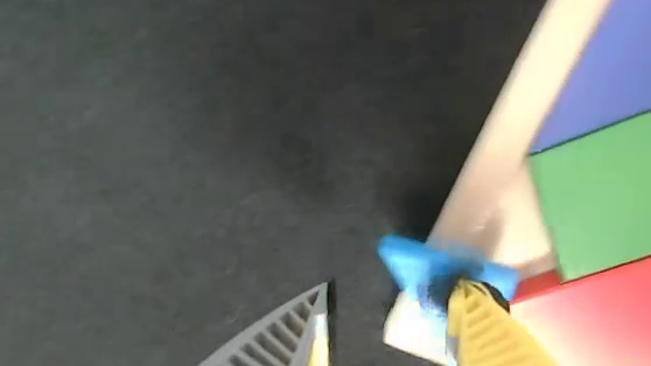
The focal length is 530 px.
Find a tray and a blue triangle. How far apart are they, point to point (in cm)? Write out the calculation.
Tray: at (503, 97), depth: about 11.9 cm
Blue triangle: at (434, 266), depth: about 12.5 cm
Gap in the image plane: about 4.1 cm
Depth gap = 12.5 - 11.9 = 0.6 cm
Total distance = sqrt(gap in the image plane^2 + depth gap^2) = sqrt(4.1^2 + 0.6^2) = 4.1 cm
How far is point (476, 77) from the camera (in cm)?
11.8
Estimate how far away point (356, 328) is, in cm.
14.5
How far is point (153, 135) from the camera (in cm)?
12.8
